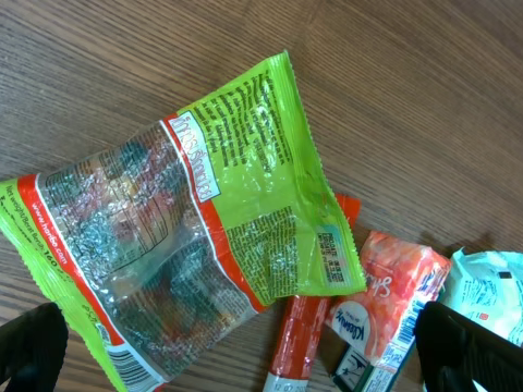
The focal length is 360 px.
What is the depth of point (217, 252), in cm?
19.5
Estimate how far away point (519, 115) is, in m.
0.28
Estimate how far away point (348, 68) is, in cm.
22.8
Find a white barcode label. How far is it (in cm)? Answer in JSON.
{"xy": [138, 371], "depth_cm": 18.6}
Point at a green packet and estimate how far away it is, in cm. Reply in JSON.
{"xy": [187, 228], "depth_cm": 18.5}
